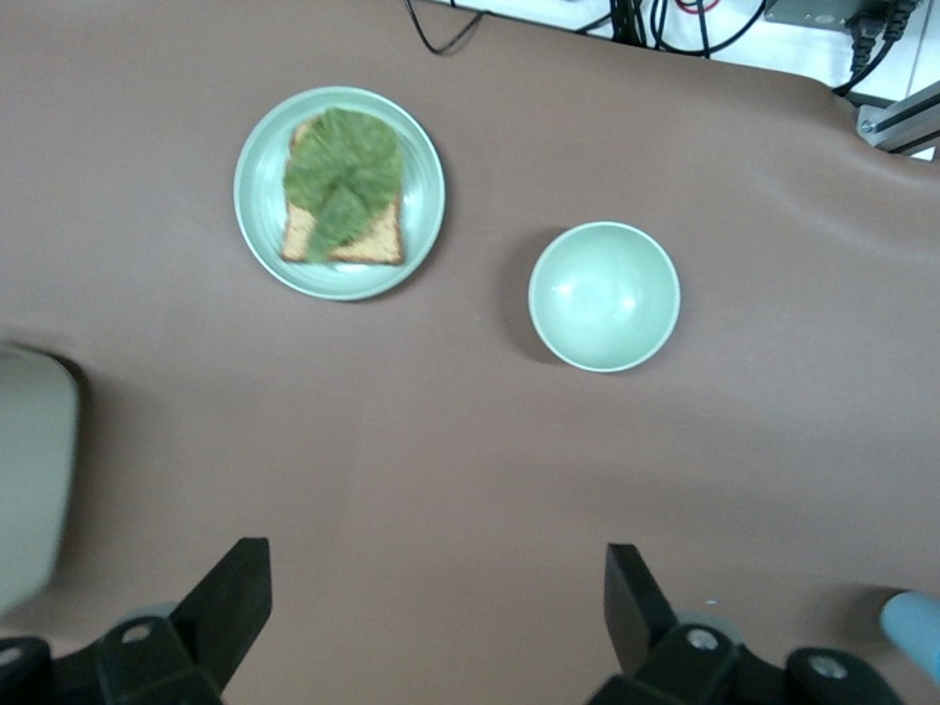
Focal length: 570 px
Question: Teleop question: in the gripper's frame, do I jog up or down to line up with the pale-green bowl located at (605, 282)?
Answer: Up

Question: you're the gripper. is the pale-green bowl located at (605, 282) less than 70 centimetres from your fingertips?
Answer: Yes

